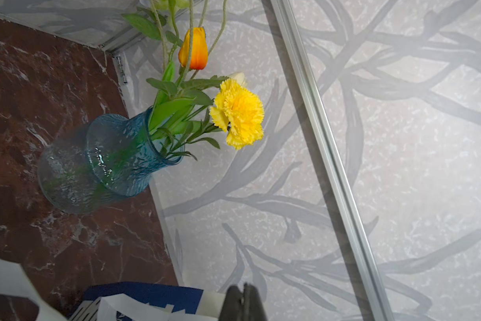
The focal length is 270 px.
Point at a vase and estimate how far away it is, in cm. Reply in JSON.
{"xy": [97, 165], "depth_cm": 35.8}
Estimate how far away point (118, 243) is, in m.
0.477
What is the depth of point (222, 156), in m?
0.573
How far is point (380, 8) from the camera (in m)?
0.452
